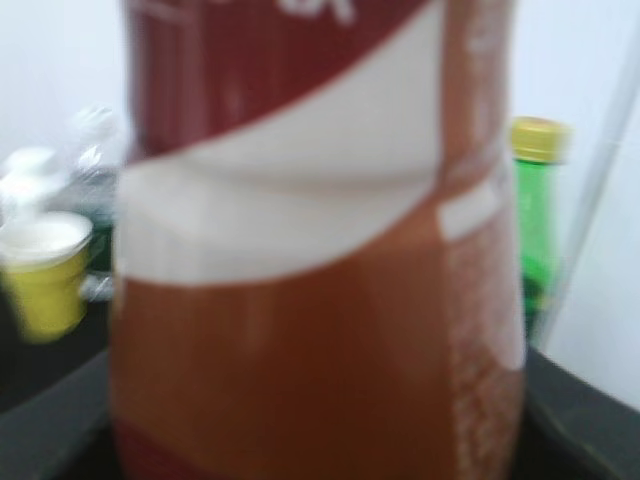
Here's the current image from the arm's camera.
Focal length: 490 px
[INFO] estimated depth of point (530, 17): 49.3 centimeters
